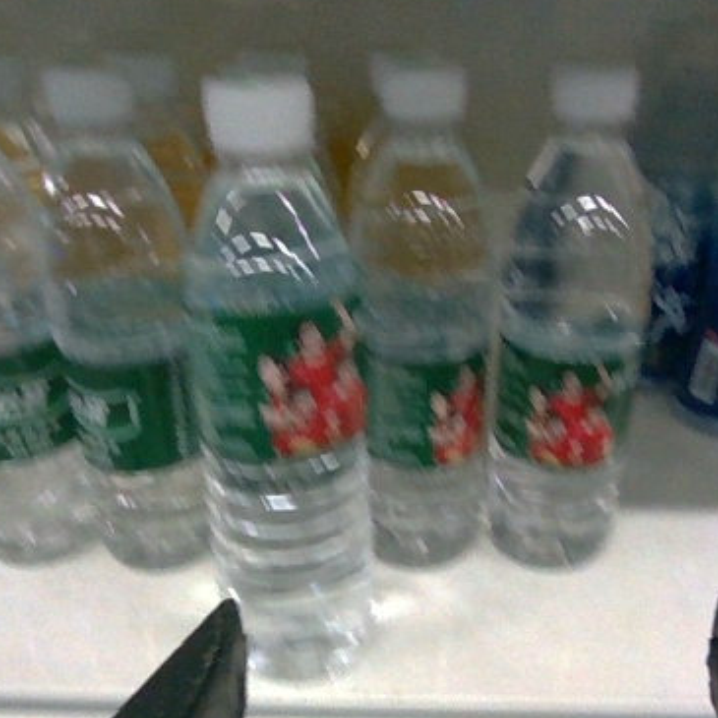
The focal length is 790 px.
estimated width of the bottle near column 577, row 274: 6.0 cm.
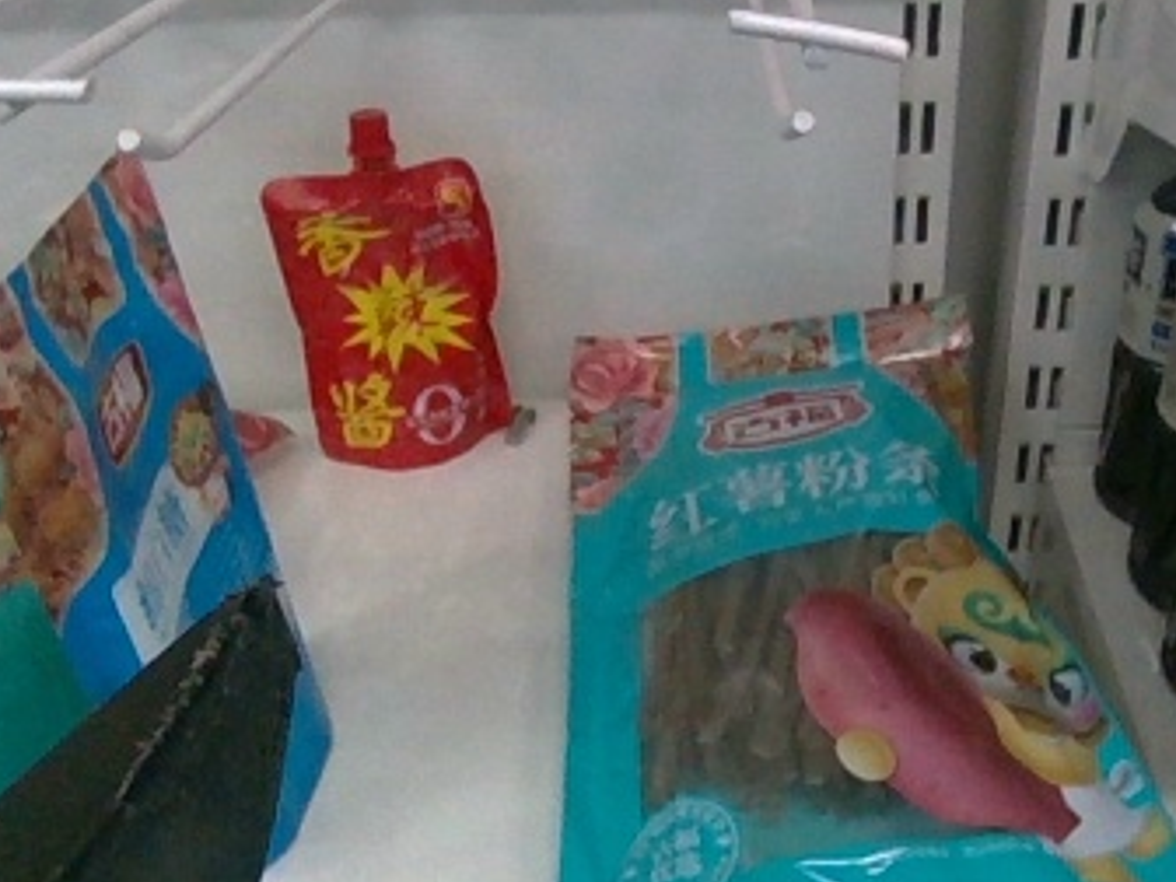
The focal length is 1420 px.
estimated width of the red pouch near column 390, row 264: 9.3 cm.
